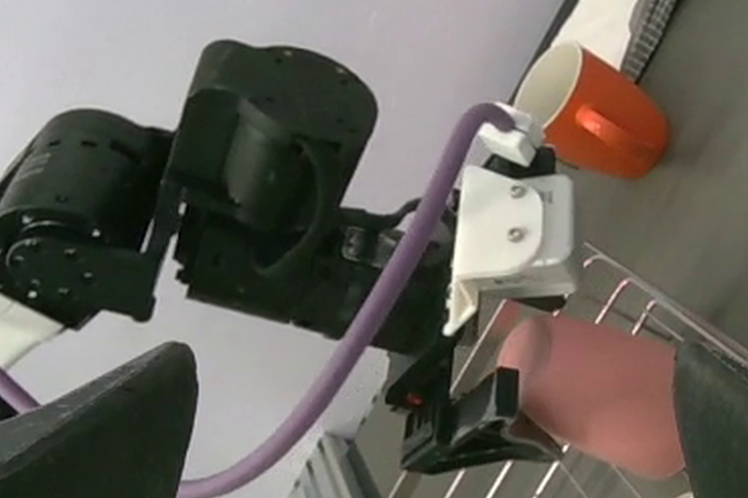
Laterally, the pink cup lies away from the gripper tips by 79 mm right.
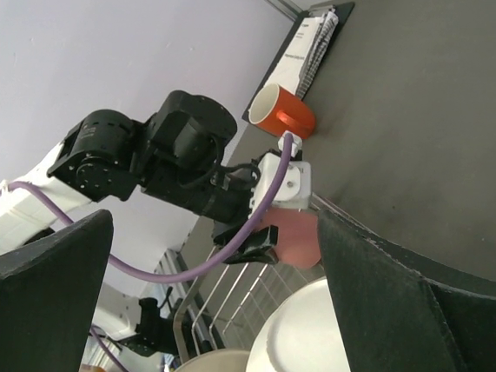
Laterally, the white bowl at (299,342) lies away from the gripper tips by 72 mm right.
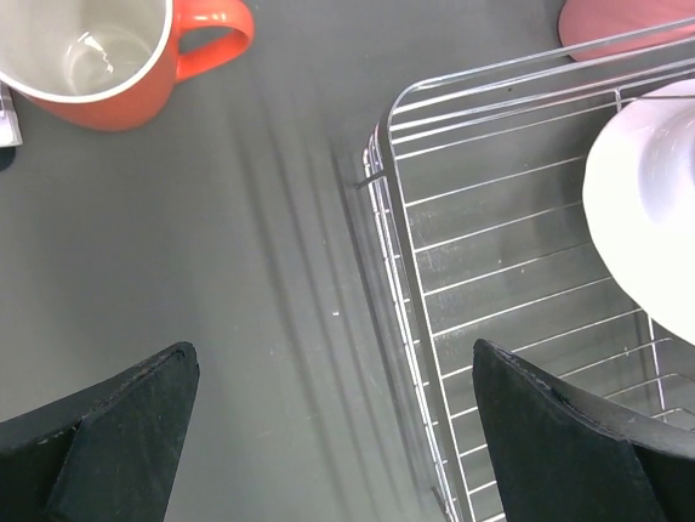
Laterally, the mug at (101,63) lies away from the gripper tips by 138 mm left.
